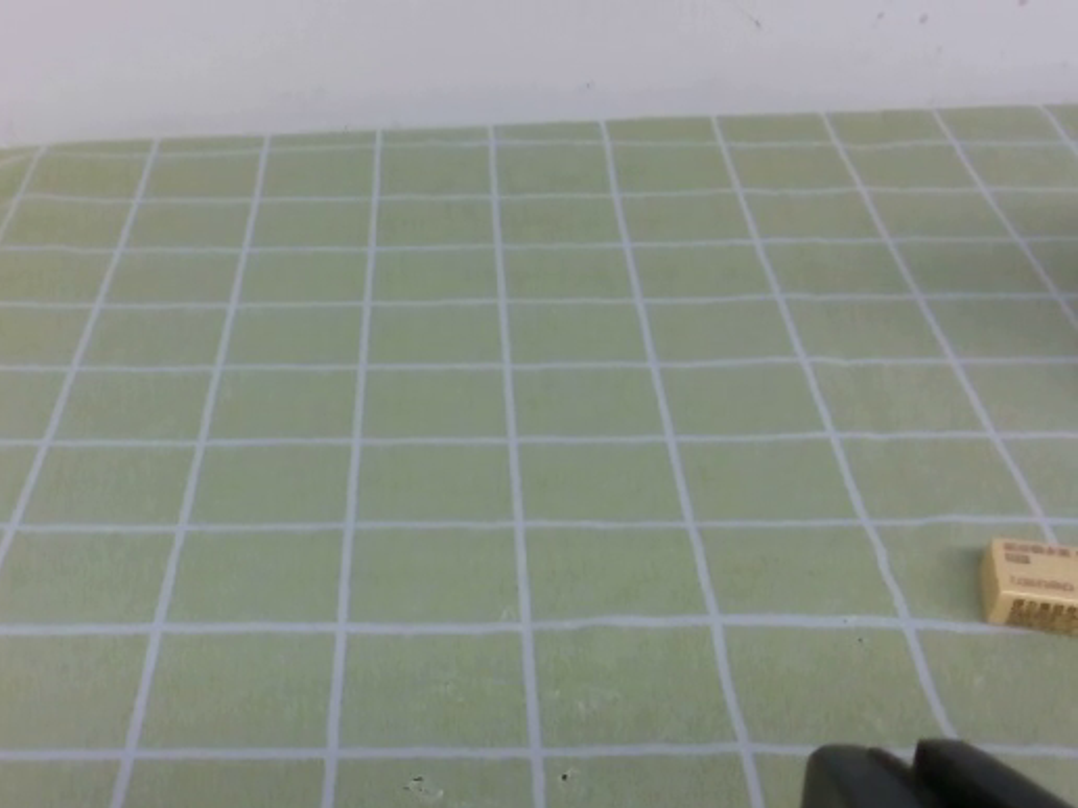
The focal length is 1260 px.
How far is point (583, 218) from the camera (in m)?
0.50
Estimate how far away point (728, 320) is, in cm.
44.1
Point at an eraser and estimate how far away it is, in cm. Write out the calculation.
Pixel: (1033, 583)
Opposite edges: (1026, 626), (1034, 541)
Size in pixels = sqrt((1034 - 1026)**2 + (626 - 541)**2) = 85 px
Real size ~ 2.3 cm
Distance from the camera = focal length * real size / size in pixels = 1260 * 2.3 / 85 = 34.1 cm
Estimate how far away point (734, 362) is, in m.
0.42
